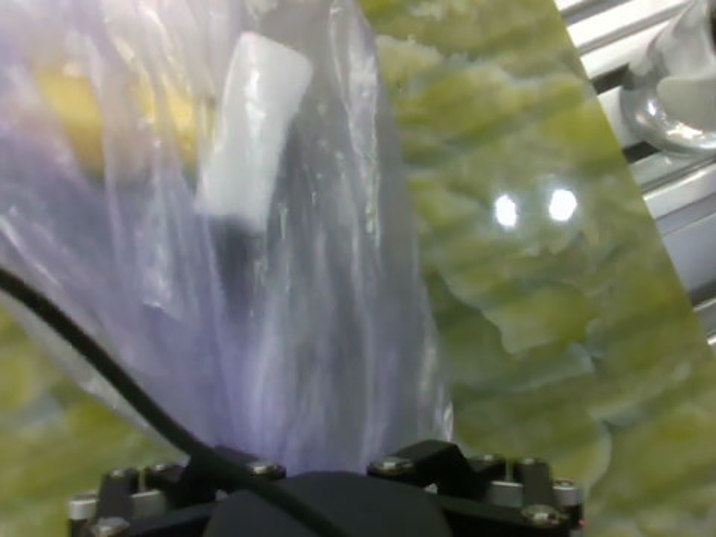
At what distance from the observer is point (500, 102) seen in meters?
0.354

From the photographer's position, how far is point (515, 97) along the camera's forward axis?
0.354 m

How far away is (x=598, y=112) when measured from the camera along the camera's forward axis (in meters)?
0.355

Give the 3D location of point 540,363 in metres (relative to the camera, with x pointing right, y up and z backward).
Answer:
(0.092, -0.048, -0.344)

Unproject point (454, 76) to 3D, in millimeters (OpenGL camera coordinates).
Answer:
(50, 100, -354)

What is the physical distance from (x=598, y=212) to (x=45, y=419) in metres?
0.300

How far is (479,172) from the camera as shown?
0.351 m

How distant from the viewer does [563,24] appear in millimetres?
358

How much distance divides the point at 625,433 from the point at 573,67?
189mm

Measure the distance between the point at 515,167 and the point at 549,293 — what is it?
0.067 metres

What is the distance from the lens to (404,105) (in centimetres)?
35.2

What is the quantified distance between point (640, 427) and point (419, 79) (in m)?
0.209

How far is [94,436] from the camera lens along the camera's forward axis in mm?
336

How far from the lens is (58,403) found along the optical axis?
33.6cm

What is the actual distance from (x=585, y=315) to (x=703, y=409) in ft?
0.243

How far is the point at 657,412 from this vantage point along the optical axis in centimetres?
34.4

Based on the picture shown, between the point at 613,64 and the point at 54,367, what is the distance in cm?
32.8

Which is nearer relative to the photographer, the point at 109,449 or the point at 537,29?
the point at 109,449

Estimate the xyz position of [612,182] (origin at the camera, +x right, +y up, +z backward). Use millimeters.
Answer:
(131, 44, -353)
